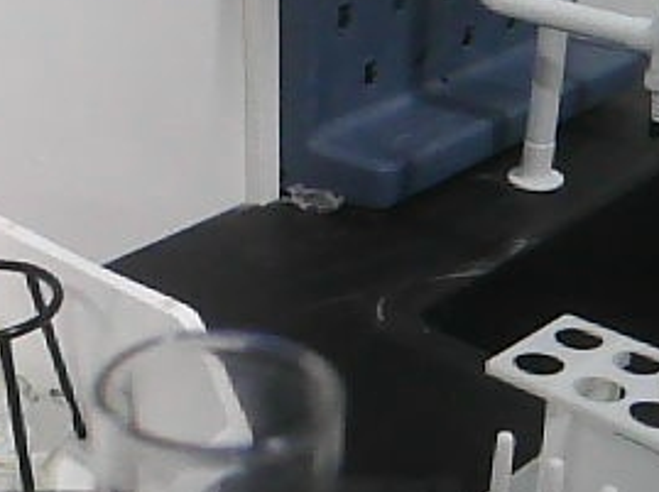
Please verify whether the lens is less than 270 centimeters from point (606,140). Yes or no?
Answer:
yes
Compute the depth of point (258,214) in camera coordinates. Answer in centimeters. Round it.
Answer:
approximately 97 centimeters
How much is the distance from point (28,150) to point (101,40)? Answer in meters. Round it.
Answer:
approximately 0.09 meters
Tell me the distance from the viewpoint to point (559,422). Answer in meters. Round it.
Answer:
approximately 0.58 meters
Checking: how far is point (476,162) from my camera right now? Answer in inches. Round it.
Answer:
approximately 40 inches
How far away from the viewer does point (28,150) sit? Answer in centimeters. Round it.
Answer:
approximately 81 centimeters
